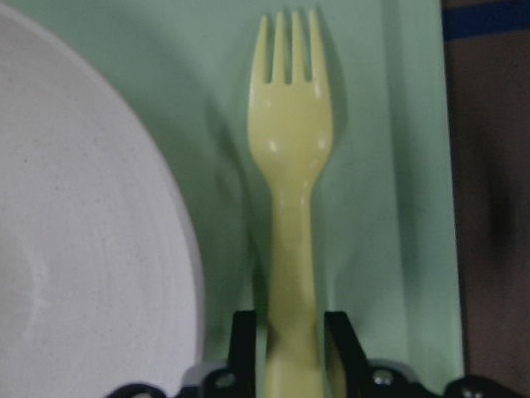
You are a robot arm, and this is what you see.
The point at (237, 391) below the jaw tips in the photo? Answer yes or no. Yes.
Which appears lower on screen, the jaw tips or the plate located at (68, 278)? The jaw tips.
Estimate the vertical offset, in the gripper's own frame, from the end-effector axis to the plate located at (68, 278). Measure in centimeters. up by 2.0
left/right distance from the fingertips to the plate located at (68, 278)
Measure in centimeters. left by 7.8
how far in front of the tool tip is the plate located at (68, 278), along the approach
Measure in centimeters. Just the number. 0.5
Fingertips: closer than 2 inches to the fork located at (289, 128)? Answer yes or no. No.
